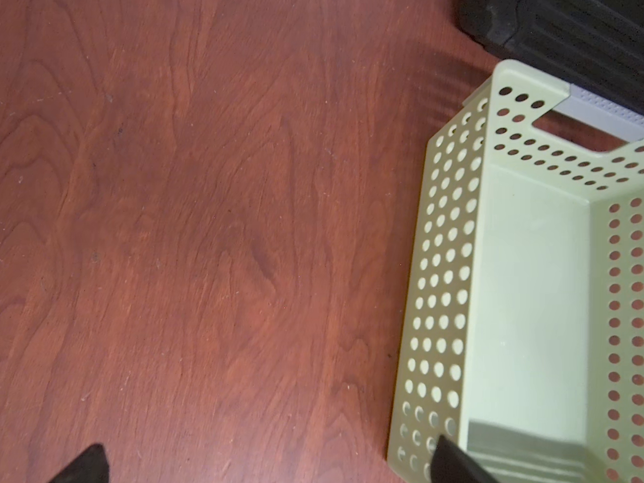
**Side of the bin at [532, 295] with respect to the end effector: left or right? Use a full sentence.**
To bring the tool in line with the bin at [532, 295], nudge it right.

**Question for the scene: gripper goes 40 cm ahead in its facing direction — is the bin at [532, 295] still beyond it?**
No.

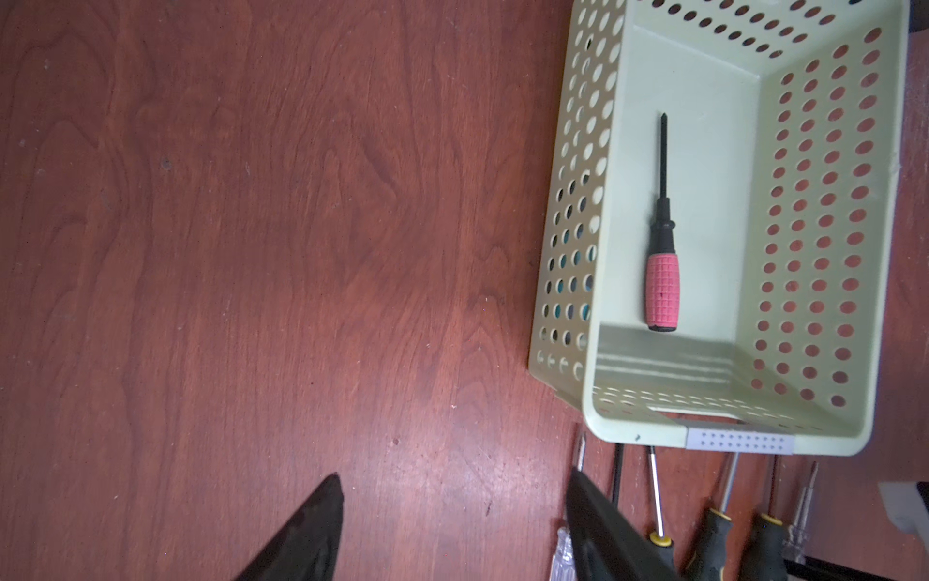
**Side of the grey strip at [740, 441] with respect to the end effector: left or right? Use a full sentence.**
To bring the tool in line with the grey strip at [740, 441], nudge it right.

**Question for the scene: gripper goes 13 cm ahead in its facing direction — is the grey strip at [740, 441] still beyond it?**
No.

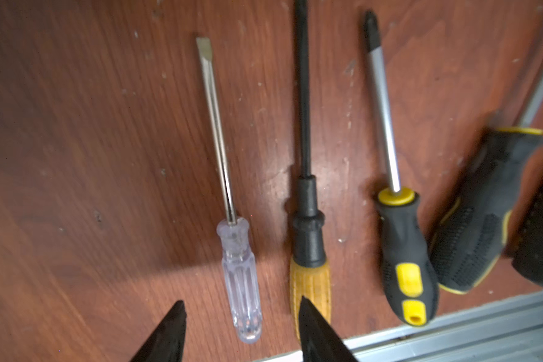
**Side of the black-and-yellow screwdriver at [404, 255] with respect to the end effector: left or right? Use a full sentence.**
To bring the tool in line with the black-and-yellow screwdriver at [404, 255], nudge it right.

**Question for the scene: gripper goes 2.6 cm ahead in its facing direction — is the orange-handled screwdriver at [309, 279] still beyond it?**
No.

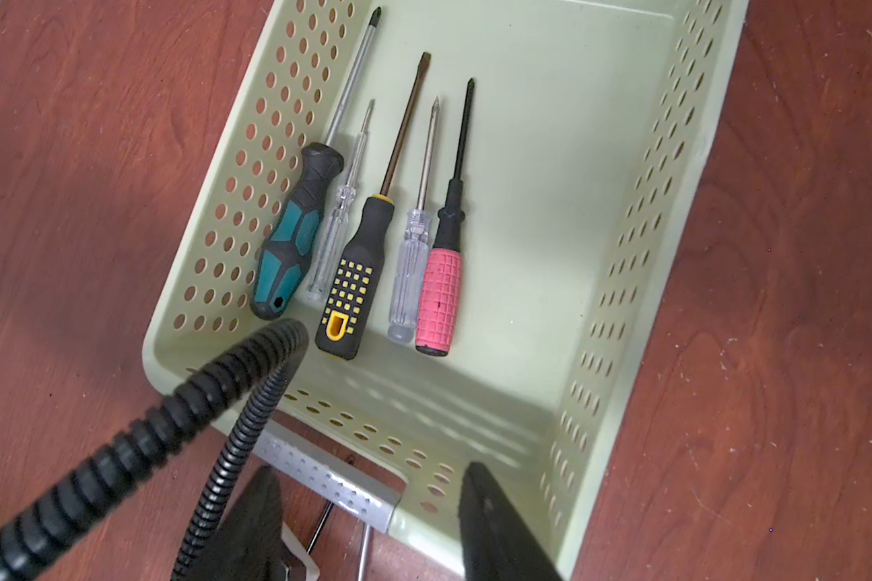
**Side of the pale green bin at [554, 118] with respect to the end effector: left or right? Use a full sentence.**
To bring the tool in line with the pale green bin at [554, 118], nudge it right.

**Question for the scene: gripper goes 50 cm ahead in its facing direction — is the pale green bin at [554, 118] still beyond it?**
No.

